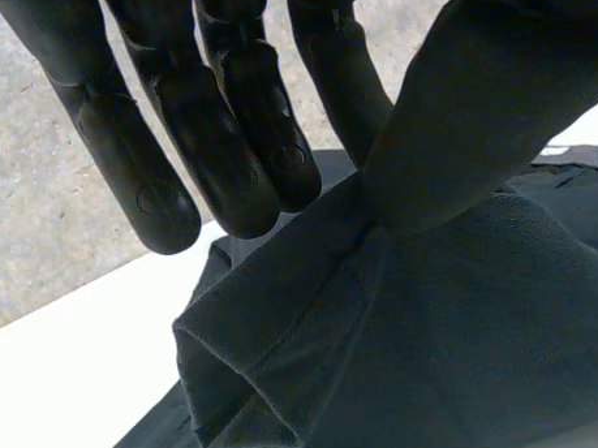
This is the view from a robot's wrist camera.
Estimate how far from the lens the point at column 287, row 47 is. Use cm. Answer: 76.0cm
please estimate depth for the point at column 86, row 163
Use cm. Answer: 67.3cm
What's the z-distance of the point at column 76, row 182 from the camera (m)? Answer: 0.671m
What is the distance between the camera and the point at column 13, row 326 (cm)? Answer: 65.1cm
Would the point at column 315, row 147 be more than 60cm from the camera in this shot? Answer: yes
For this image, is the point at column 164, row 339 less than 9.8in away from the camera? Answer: no
